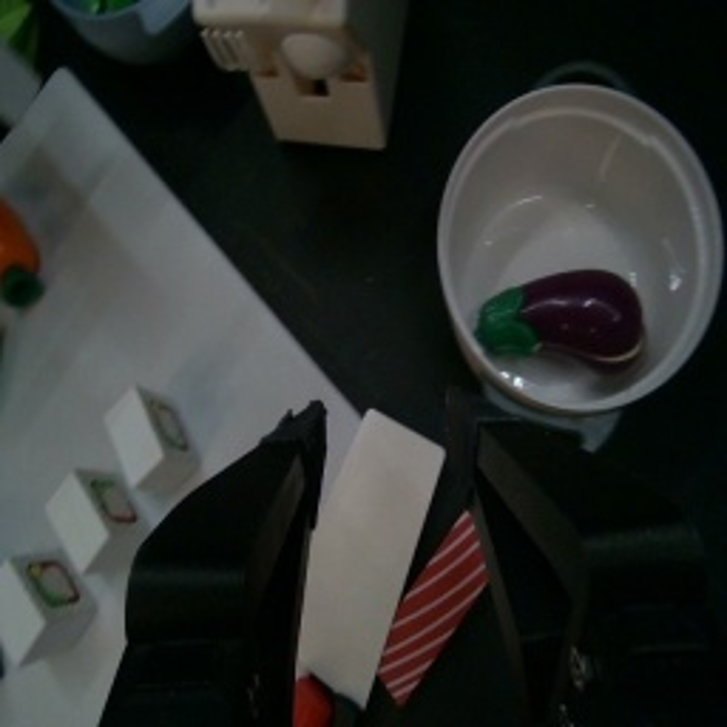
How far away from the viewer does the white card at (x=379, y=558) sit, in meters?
0.219 m
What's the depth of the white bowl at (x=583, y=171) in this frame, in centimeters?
22.3 cm
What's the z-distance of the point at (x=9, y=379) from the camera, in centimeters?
28.6 cm
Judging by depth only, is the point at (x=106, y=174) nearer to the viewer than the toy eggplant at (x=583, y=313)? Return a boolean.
false
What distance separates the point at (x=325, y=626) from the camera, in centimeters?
21.8 cm
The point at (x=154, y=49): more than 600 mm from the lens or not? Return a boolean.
false
